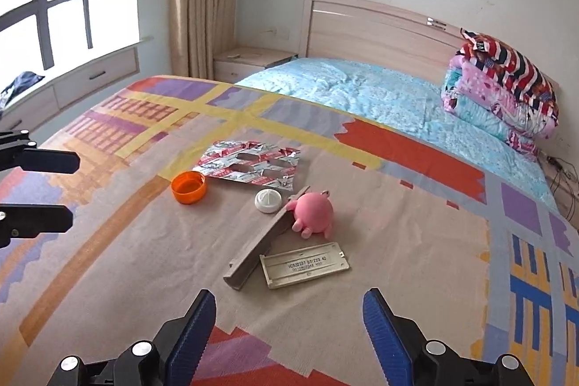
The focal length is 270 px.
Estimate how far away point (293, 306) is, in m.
0.16
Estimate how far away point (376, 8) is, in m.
1.24
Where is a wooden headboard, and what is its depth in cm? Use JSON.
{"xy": [339, 27], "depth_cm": 144.1}
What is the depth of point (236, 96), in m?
0.35
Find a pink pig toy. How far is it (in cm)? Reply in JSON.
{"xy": [312, 210], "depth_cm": 18.6}
